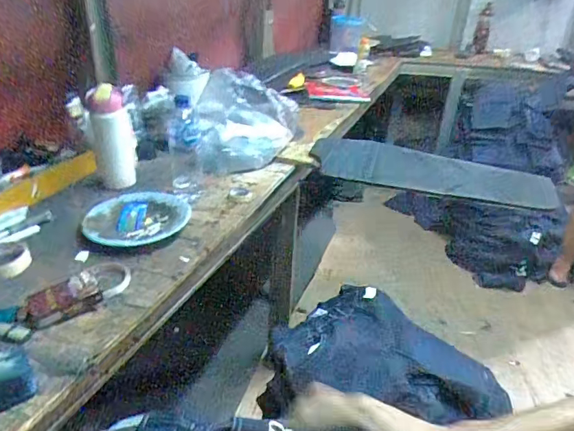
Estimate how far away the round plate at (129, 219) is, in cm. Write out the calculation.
Edges: (80, 228), (192, 210)
Actual size: about 22.4 cm
Size in pixels = sqrt((192 - 80)^2 + (228 - 210)^2) = 113 px
Focal length: about 450 px
Depth = focal length * actual size / size in pixels = 450 * 22.4 / 113 = 89.2 cm
